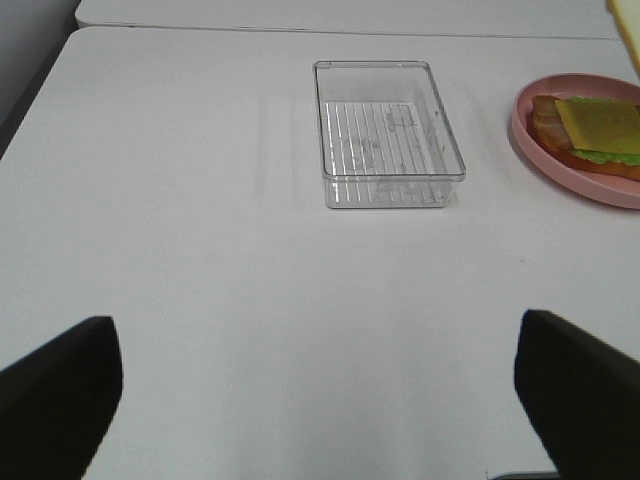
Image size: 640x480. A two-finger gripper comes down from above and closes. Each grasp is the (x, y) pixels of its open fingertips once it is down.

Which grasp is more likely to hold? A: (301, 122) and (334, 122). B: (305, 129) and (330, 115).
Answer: A

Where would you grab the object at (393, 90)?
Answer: [[416, 139], [465, 150]]

